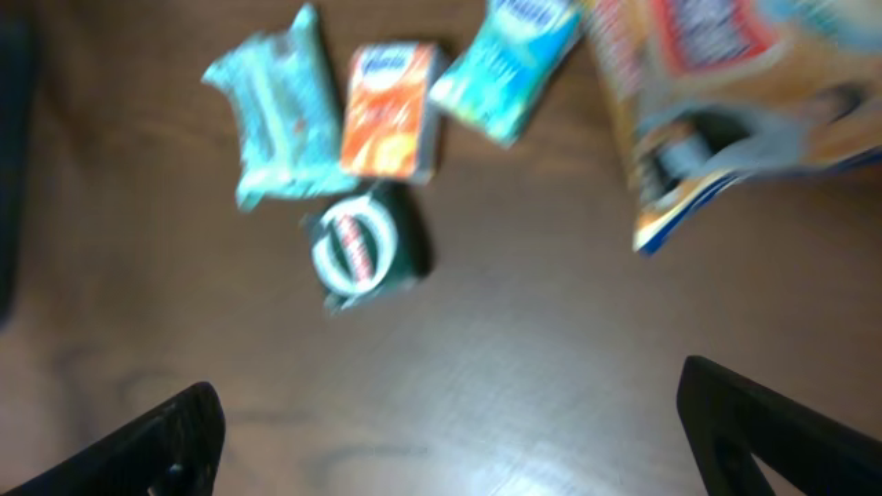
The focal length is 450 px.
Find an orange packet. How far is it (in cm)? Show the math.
Location: (390, 131)
Endpoints: (386, 176), (400, 43)
Span in pixels = √((400 - 386)² + (176 - 43)²) = 134 px
True span ≈ 7.5 cm
Depth = focal length · true span / span in pixels = 450 · 7.5 / 134 = 25.2 cm
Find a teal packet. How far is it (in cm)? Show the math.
Location: (488, 88)
Endpoints: (477, 36), (547, 79)
Span in pixels = √((547 - 477)² + (79 - 36)²) = 82 px
True span ≈ 4.1 cm
Depth = focal length · true span / span in pixels = 450 · 4.1 / 82 = 22.5 cm
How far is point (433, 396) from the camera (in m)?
0.276
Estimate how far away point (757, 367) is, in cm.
21.3
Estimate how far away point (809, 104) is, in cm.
16.9
